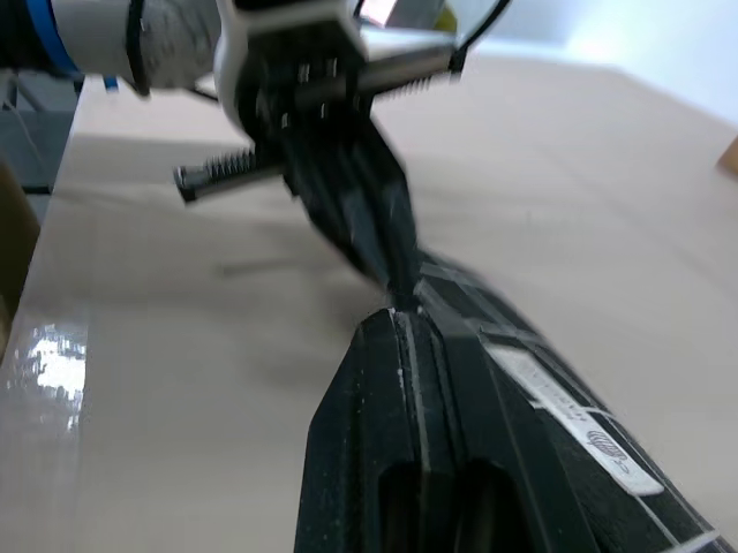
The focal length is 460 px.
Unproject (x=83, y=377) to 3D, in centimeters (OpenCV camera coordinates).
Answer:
(-10.8, 3.9, 17.4)

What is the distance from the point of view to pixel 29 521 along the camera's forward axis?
0.136 meters

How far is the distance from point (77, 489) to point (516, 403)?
14.7cm

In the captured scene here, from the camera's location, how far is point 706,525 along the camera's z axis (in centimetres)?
9.4

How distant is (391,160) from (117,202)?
7.29 inches

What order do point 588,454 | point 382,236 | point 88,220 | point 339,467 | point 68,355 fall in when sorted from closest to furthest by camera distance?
1. point 339,467
2. point 588,454
3. point 382,236
4. point 68,355
5. point 88,220

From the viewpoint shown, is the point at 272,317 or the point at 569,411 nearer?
the point at 569,411

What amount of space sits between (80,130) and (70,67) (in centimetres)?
11.7

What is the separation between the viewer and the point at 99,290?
8.23 inches

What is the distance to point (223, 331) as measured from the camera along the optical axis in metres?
0.200

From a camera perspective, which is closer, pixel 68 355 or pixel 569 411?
pixel 569 411

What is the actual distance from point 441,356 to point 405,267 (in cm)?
6.0

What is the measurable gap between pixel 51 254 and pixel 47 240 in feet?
0.042

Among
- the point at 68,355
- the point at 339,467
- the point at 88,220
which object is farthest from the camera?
the point at 88,220

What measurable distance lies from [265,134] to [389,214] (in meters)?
0.067

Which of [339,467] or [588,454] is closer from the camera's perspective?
[339,467]

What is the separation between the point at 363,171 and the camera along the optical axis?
15.0 centimetres

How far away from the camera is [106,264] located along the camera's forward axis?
222 millimetres

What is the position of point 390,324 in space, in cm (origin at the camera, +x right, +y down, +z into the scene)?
(0.5, 0.8, 7.9)

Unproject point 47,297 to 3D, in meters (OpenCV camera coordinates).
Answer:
(-0.141, 0.010, 0.202)

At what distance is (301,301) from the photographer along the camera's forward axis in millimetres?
218

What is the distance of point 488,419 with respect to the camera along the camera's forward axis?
6.2 centimetres

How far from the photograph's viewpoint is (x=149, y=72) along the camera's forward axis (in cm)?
21.7
